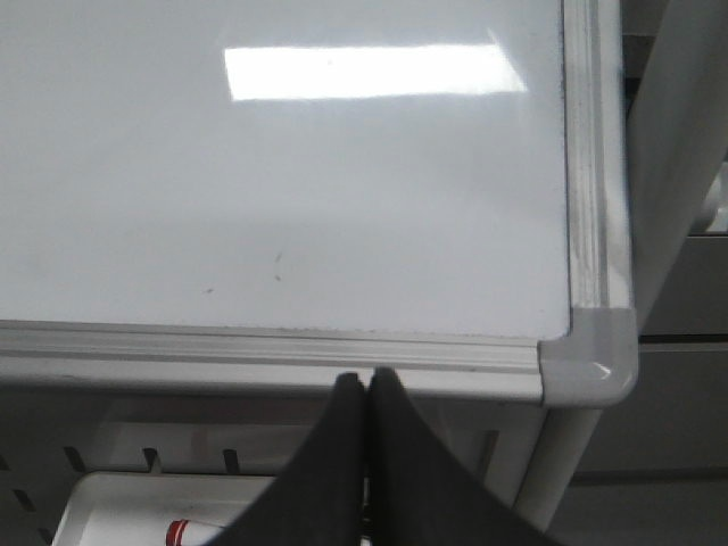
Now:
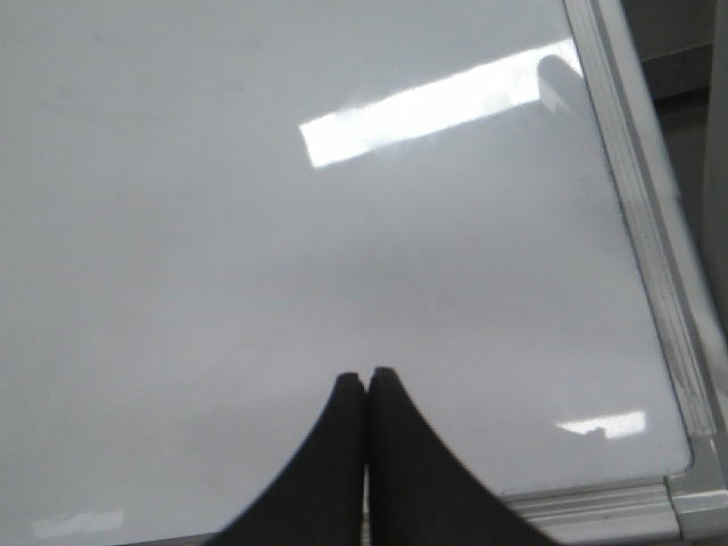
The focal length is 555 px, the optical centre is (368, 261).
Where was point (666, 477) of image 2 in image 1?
[540, 342]
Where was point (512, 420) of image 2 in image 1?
[399, 261]
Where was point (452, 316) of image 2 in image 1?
[361, 143]
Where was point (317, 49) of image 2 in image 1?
out of view
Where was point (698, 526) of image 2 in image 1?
[561, 391]
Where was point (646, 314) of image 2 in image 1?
[560, 182]
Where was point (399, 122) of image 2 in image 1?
out of view
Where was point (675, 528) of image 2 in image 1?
[538, 390]
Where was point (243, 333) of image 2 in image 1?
[108, 105]
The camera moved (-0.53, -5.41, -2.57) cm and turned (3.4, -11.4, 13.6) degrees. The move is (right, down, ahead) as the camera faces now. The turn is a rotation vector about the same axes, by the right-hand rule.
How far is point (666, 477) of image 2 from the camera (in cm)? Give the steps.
Same point in image 1: (540, 342)
Lens distortion: small
Corrected for the turn = (540, 342) rotated by (-3.4, 11.4, -13.6) degrees = (693, 324)
Shift in y = 324 - 477 = -153 px
Pixels from centre = 324 - 261 = 63 px
Depth = (focal length × move down - pixels from centre × move ahead) / shift = (555 × (-5.41) - 63 × (-2.57)) / (-153) = (-3002.55 - (-161.91)) / (-153) = -2840.64 / (-153) = 18.6 cm
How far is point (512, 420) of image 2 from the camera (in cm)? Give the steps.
Same point in image 1: (399, 261)
Lens distortion: small
Corrected for the turn = (399, 261) rotated by (-3.4, 11.4, -13.6) degrees = (515, 273)
Shift in y = 273 - 420 = -147 px
Pixels from centre = 273 - 261 = 12 px
Depth = (focal length × move down - pixels from centre × move ahead) / shift = (555 × (-5.41) - 12 × (-2.57)) / (-147) = (-3002.55 - (-30.84)) / (-147) = -2971.71 / (-147) = 20.2 cm
